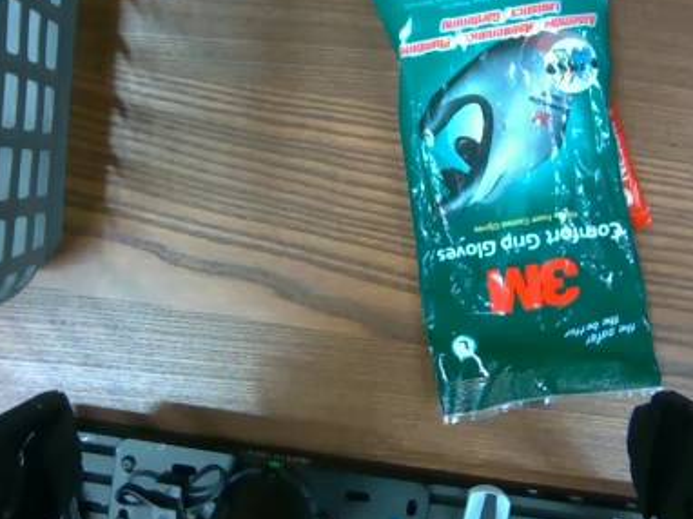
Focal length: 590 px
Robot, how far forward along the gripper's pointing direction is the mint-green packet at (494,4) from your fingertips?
28.8 centimetres
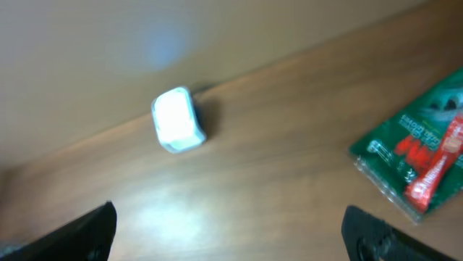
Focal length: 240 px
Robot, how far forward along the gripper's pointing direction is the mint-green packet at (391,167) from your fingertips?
24.5 centimetres
